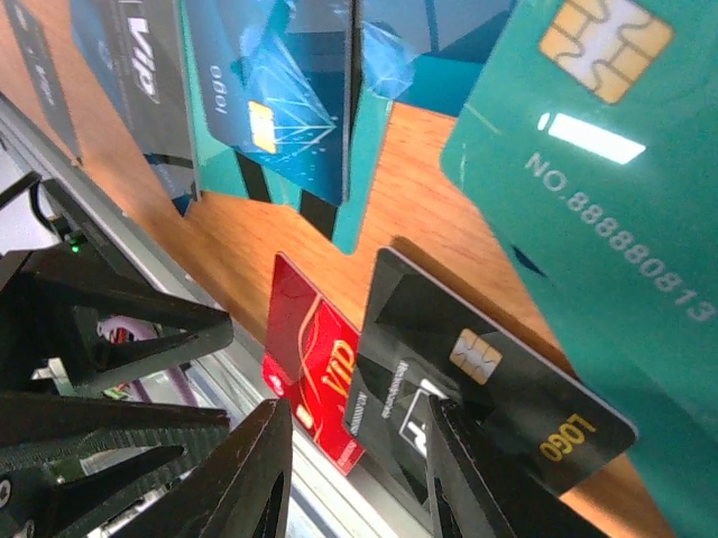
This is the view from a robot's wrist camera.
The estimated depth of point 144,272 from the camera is 10 in.
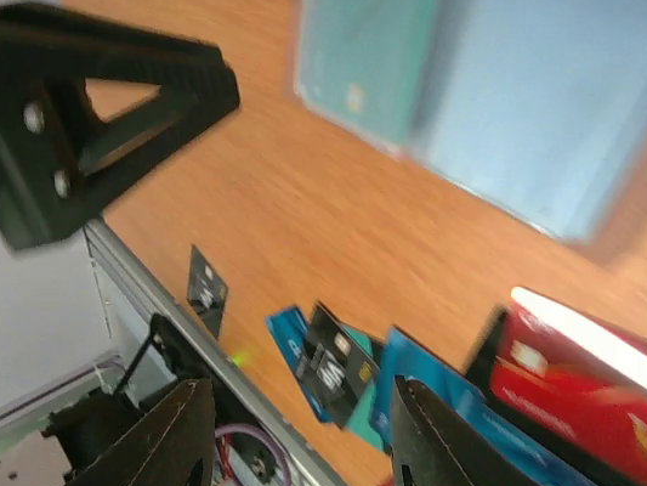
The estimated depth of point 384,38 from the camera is 6 in.
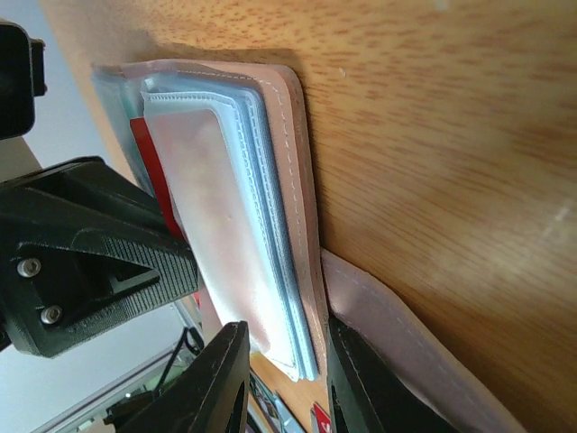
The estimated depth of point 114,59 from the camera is 7 in.
